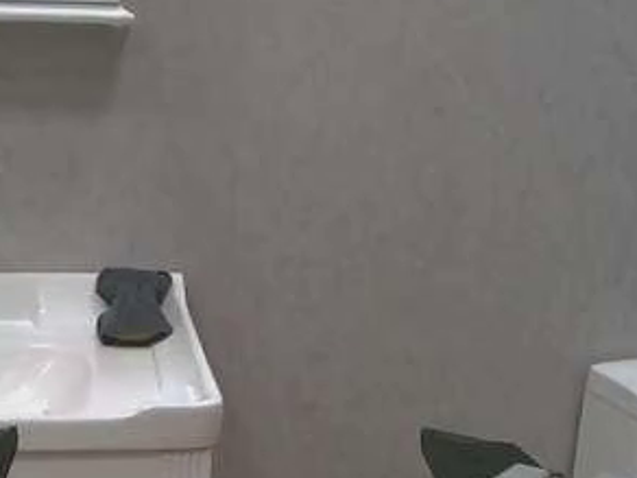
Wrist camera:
the surface at (x=352, y=101) / the surface at (x=195, y=448) distance: 0.62 meters
the surface at (x=614, y=197) / the surface at (x=77, y=149) distance: 0.82 meters
the surface at (x=247, y=413) / the surface at (x=201, y=313) distance: 0.18 meters
measured depth of the surface at (x=77, y=149): 1.19 meters
range to the surface at (x=201, y=313): 1.28 meters
